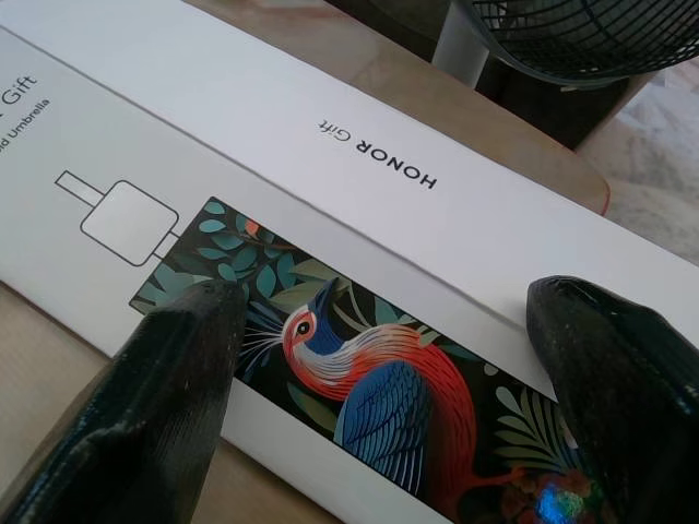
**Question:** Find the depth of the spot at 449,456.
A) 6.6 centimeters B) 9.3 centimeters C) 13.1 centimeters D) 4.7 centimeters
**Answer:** B)

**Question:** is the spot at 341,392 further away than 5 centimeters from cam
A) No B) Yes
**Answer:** B)

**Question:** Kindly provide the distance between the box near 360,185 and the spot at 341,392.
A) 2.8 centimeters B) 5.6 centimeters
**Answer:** B)

